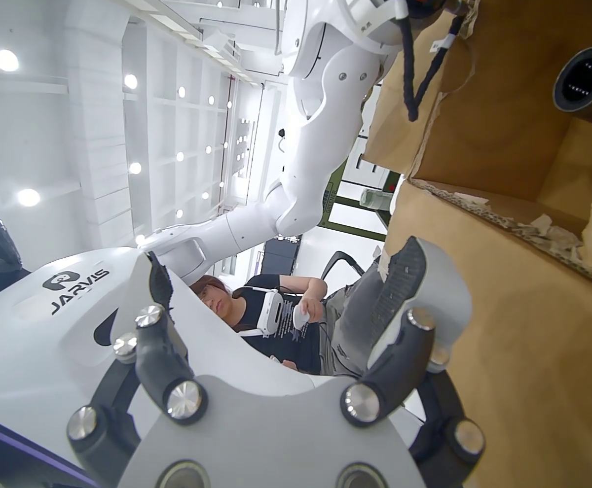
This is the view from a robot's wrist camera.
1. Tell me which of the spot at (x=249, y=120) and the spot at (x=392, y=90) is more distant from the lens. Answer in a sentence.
Between the spot at (x=392, y=90) and the spot at (x=249, y=120), the one that lies farther from the camera is the spot at (x=249, y=120).
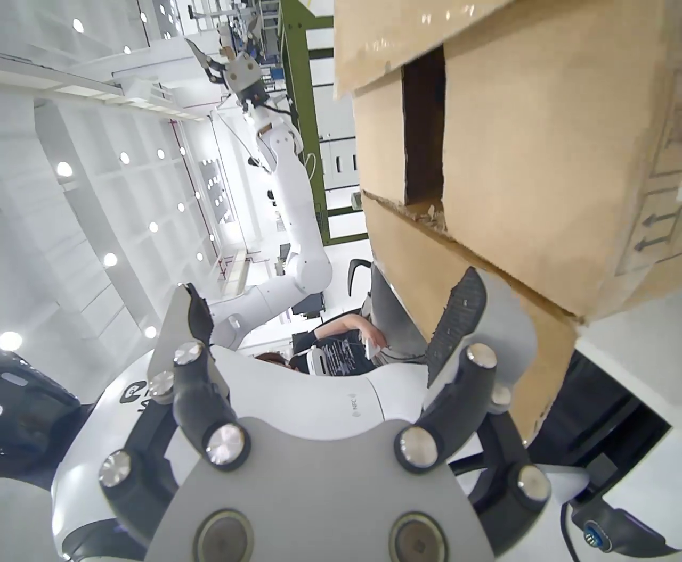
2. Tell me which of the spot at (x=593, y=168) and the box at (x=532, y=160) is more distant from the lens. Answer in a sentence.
Between the box at (x=532, y=160) and the spot at (x=593, y=168), the one that lies farther from the camera is the box at (x=532, y=160).
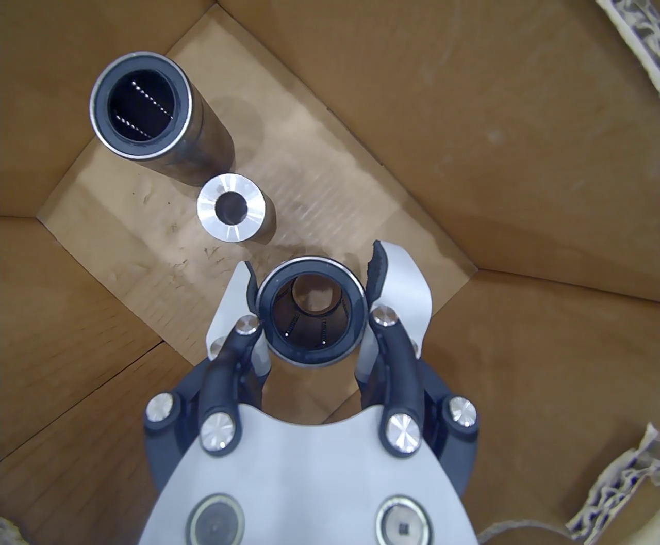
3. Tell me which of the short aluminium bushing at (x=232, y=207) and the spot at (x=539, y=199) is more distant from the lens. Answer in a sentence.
Between the spot at (x=539, y=199) and the short aluminium bushing at (x=232, y=207), the one that lies farther from the camera is the short aluminium bushing at (x=232, y=207).
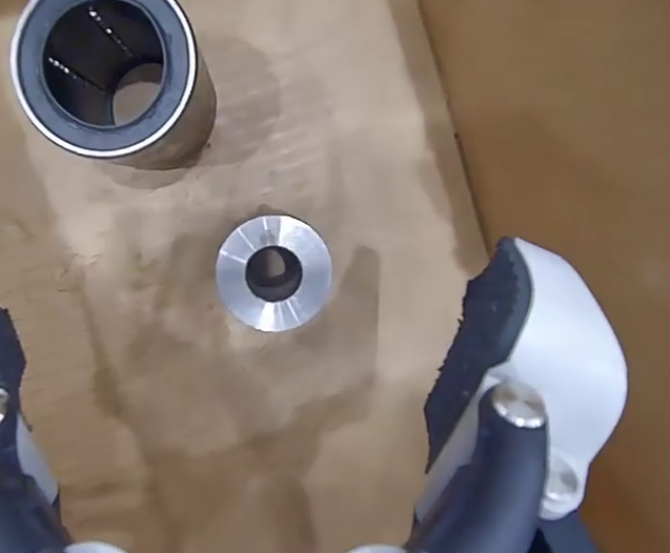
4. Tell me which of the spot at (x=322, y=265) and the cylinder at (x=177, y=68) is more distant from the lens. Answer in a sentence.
Between the cylinder at (x=177, y=68) and the spot at (x=322, y=265), the one that lies farther from the camera is the spot at (x=322, y=265).
